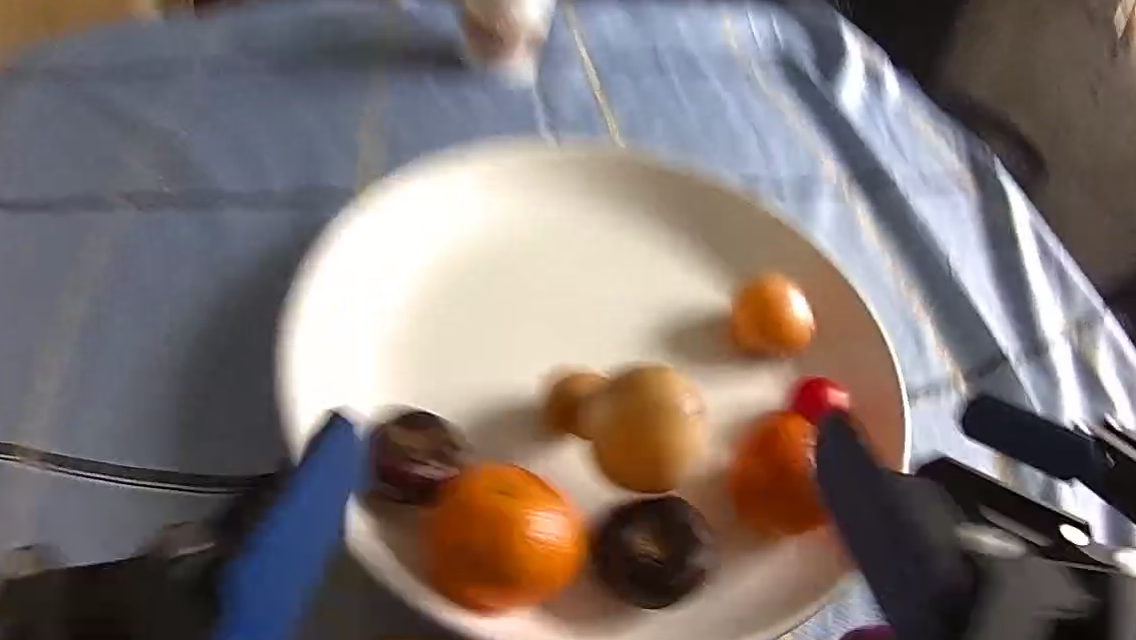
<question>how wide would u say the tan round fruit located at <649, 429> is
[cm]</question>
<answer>4.3 cm.</answer>
